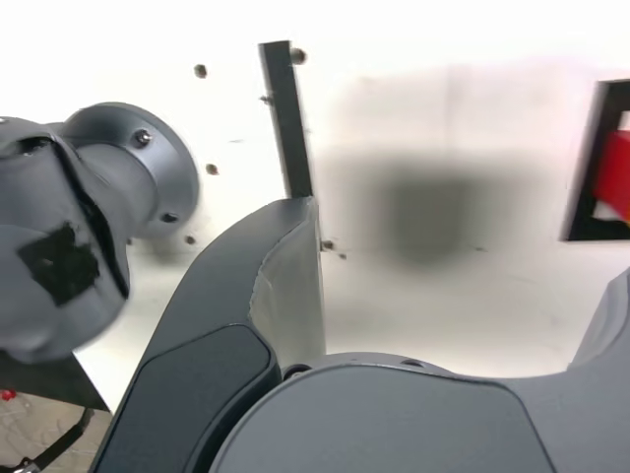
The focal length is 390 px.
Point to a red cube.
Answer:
(614, 178)

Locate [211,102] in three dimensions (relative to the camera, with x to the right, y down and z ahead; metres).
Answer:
(-0.067, -0.089, 0.253)

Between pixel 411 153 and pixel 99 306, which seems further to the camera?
pixel 411 153

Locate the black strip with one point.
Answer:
(286, 119)

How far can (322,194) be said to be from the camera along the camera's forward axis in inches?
10.90

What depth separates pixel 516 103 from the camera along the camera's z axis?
0.738ft

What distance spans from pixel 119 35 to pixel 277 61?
4.01 inches

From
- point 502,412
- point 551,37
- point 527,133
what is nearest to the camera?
point 502,412

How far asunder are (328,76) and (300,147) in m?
0.049

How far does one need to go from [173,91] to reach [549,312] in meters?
0.324

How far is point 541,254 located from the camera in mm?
275

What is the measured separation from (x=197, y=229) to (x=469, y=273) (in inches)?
8.52

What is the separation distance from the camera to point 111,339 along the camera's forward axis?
409mm

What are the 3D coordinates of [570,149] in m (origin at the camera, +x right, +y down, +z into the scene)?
(0.159, -0.054, 0.234)

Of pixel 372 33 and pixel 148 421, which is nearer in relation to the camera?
pixel 148 421

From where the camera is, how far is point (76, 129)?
0.258m

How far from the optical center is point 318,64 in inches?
9.07

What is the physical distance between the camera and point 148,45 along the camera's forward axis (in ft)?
0.788

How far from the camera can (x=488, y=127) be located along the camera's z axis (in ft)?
0.769
